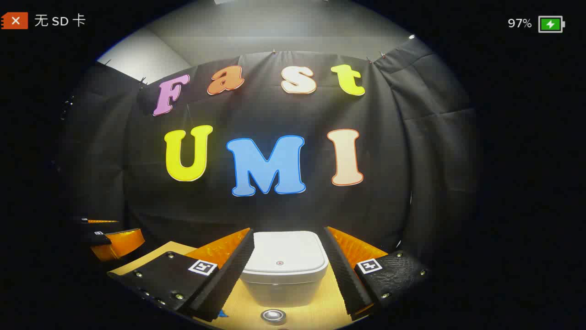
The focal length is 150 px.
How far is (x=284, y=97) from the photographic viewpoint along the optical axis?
0.65 m

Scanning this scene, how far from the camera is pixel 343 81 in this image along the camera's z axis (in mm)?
671

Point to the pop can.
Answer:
[274, 316]

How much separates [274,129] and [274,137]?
4.0 centimetres

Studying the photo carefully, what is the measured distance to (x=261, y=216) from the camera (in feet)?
2.08

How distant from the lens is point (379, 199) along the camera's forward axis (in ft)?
2.16

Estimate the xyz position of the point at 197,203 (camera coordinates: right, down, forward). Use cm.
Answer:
(-46.2, 19.7, 59.1)

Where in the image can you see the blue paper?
(222, 313)

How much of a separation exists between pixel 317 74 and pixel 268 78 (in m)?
0.28

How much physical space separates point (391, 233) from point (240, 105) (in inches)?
45.42

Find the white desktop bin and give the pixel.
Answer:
(284,270)

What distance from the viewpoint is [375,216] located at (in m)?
0.66

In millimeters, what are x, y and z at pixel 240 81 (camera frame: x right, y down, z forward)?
(-273, -530, 624)

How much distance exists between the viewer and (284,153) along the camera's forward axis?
2.111ft

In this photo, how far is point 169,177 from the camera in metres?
0.56

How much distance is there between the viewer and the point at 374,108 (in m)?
0.68

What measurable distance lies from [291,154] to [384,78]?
894 millimetres
